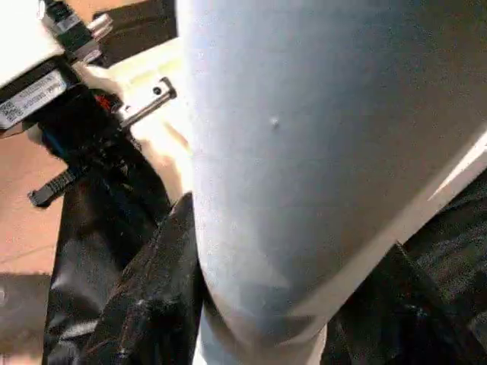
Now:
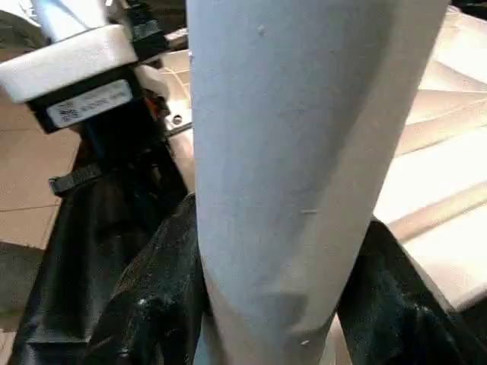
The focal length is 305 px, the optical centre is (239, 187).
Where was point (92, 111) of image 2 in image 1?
[33, 106]
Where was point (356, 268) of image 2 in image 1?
on the gripper
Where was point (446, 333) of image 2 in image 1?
on the gripper
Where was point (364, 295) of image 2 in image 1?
on the gripper
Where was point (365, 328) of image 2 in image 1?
on the gripper
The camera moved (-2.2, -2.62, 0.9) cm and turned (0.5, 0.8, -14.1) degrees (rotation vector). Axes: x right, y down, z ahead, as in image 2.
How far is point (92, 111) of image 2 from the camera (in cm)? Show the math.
Match in image 1: (33, 106)
Lens distortion: small
Corrected for the turn = (33, 106) rotated by (-0.5, -0.8, 14.1) degrees = (53, 60)
Disparity in y = 60 - 111 = -51 px
Pixels from centre = 60 - 187 = -127 px
Depth = (focal length * move down - pixels from centre * move ahead) / disparity = (305 * (-2.62) - (-127) * 0.9) / (-51) = (-799.1 - (-114.3)) / (-51) = -684.8 / (-51) = 13.4 cm
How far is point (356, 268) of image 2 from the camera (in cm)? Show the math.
Match in image 1: it moves with the camera, so can't triangulate
Depth ~ 7.2 cm
